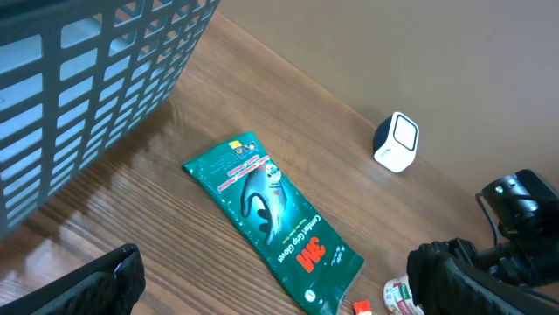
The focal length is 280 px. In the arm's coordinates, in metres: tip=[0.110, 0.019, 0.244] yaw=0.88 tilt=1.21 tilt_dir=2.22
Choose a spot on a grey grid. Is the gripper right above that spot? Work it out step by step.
Grey grid: at (65, 138)
Where the gripper would land: below the image
Error right in the image ~ -0.113 m
Error up in the image ~ 0.122 m
Image right, in the arm's axes = (cos(yaw), sin(yaw)) = (cos(0.88), sin(0.88)) = (0.637, 0.771)
Image up, in the arm's axes = (-sin(yaw), cos(yaw)) = (-0.771, 0.637)
Move = error right * image right + error up * image up = -0.113 * (0.637, 0.771) + 0.122 * (-0.771, 0.637) = (-0.166, -0.009) m
Goal = tip + move = (0.110, 0.019) + (-0.166, -0.009) = (-0.056, 0.010) m
Distance to move = sqrt((-0.166)**2 + (-0.009)**2) = 0.166 m
Lined up (within 0.02 m)? 0.166 >= 0.02, so no
